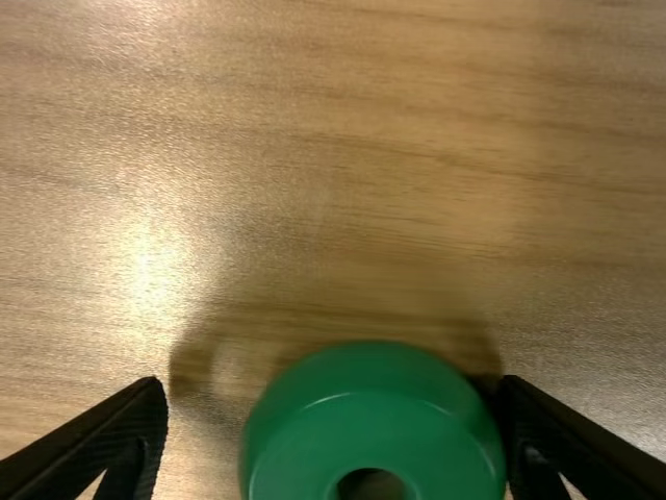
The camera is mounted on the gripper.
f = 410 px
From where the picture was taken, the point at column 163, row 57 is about 8.5cm away.
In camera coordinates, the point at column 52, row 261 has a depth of 9.6cm.
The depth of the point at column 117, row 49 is 8.5cm.
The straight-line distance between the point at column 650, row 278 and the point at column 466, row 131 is 5.3cm.
